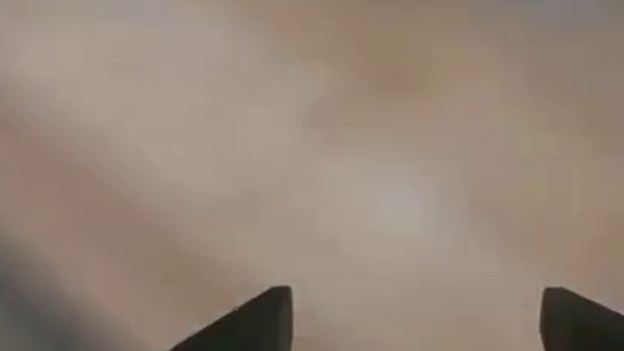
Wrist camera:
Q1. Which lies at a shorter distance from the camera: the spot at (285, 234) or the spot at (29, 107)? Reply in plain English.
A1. The nearer one is the spot at (285, 234).

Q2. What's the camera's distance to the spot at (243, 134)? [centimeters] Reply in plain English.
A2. Estimated at 25.5cm.

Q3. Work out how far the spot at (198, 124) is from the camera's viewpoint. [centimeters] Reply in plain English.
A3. Looks like 26.0cm.

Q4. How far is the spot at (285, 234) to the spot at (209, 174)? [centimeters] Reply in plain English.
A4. The distance is about 4.6cm.

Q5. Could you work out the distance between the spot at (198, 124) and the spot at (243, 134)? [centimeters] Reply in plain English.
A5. Roughly 2.3cm in a straight line.

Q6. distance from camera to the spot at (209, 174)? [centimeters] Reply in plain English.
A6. 25.1cm.

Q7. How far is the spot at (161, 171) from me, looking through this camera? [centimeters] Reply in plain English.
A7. It's about 25.6cm away.

